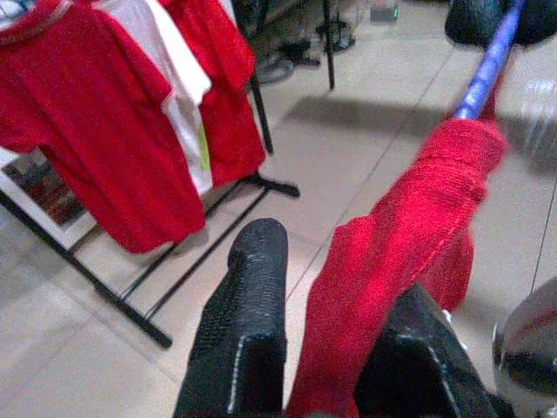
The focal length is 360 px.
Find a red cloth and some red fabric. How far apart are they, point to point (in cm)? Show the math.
Red cloth: pixel (83, 95), depth ≈ 75.4 cm
Red fabric: pixel (412, 239), depth ≈ 6.4 cm
Offset across the image ≈ 52.0 cm
Depth offset = 75.4 - 6.4 = 69.0 cm
Straight-line distance = √(offset across the image² + depth offset²) = √(52.0² + 69.0²) = 86.4 cm
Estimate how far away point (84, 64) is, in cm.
71.8
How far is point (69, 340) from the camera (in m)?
1.044
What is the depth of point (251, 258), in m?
0.074
